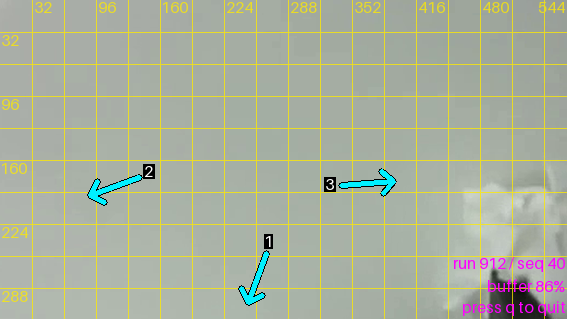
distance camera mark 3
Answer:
18.8 cm
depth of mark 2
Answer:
21.3 cm
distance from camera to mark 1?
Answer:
21.6 cm
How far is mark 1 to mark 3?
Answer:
5.6 cm
